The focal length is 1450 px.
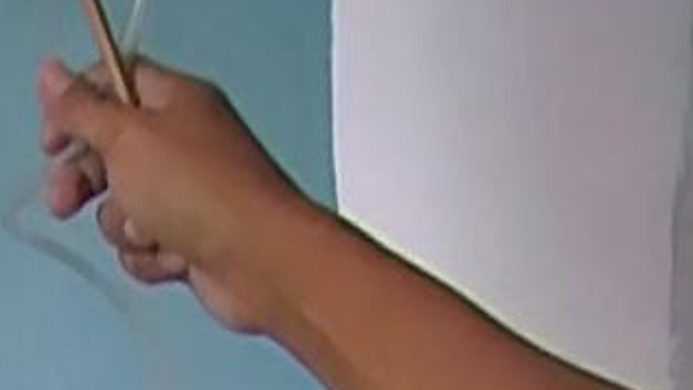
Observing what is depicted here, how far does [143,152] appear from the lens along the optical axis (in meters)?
0.556

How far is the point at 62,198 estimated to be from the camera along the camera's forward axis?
0.598 metres

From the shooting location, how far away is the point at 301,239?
1.736ft

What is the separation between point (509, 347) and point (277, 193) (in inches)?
4.14

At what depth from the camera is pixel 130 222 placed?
0.578 meters

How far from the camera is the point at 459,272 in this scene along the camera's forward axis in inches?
82.05

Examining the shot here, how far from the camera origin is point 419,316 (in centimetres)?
51.4

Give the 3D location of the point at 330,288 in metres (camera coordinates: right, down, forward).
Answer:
(-0.006, 0.033, 0.515)

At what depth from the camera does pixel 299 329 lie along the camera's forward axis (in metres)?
0.530

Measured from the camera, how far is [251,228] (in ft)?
1.744

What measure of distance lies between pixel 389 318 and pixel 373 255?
26 millimetres

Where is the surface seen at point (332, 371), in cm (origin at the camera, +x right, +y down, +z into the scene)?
(-0.5, 6.5, 53.1)

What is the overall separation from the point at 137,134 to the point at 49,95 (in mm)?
71

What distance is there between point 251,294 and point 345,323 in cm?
4.4

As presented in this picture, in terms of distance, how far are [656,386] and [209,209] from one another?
1427 millimetres

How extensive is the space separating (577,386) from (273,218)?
126 mm

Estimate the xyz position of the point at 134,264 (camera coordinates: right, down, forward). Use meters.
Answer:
(-0.088, 0.029, 0.594)

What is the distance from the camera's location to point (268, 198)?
54.1 cm

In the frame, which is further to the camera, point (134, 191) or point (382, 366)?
point (134, 191)
